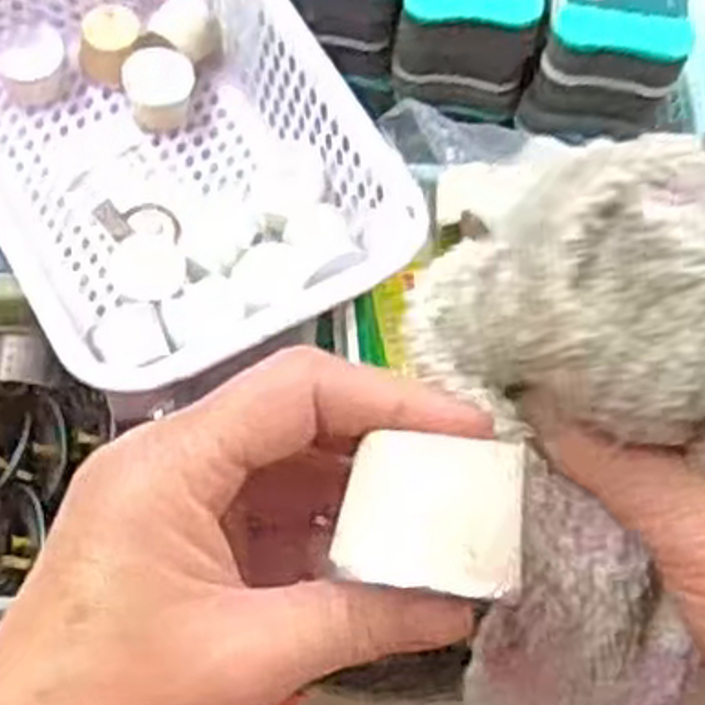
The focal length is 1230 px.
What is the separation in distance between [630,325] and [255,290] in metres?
0.469

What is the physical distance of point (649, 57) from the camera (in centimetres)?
77.4

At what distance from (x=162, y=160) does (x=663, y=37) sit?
0.309 metres

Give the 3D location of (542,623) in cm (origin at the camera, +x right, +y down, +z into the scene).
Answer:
(4.7, 6.7, 30.4)

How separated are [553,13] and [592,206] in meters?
0.532

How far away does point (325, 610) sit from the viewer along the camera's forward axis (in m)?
0.271

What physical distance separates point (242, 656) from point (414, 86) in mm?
603

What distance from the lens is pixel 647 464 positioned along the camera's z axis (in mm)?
295

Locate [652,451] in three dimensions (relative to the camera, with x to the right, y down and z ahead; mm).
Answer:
(69, 24, 295)

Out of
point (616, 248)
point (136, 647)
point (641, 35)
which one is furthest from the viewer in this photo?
point (641, 35)

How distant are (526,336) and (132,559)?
10.2 centimetres

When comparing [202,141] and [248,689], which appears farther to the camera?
[202,141]

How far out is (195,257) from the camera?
0.747 metres

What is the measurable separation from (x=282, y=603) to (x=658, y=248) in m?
0.111

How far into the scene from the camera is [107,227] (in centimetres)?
77.2

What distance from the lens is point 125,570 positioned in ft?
0.842

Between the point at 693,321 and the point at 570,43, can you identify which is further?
the point at 570,43

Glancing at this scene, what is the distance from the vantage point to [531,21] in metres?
0.777

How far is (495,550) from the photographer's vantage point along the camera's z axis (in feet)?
0.856

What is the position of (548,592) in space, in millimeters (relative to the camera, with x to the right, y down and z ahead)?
(48, 59, 302)

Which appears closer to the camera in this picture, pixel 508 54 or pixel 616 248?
pixel 616 248

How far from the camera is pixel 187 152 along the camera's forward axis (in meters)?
0.803

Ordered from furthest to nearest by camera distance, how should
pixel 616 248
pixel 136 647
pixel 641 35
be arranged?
pixel 641 35 > pixel 616 248 > pixel 136 647
